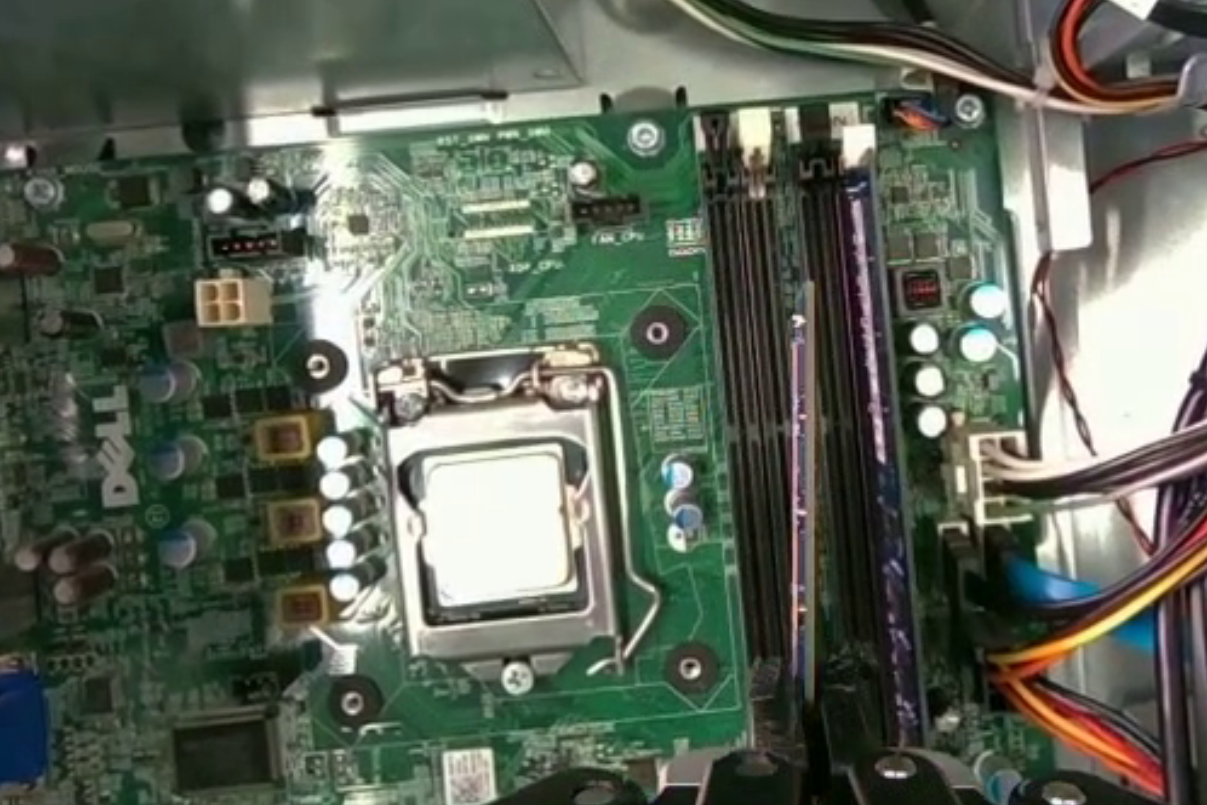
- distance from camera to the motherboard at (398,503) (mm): 206
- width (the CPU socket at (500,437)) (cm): 4.8
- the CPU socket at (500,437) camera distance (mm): 208
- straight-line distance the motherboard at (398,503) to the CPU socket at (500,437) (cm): 2.6
